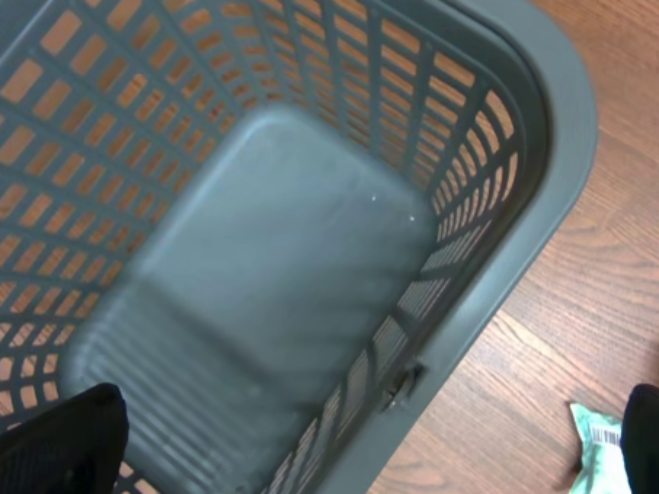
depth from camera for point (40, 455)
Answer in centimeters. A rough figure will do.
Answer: ~7 cm
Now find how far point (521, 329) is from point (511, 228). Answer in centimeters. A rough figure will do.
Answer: ~29 cm
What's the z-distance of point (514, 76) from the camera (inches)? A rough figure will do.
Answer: ~8 in
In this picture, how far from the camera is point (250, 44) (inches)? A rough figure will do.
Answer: ~15 in
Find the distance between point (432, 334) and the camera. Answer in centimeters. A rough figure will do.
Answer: ~19 cm
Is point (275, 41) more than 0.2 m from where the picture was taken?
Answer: yes
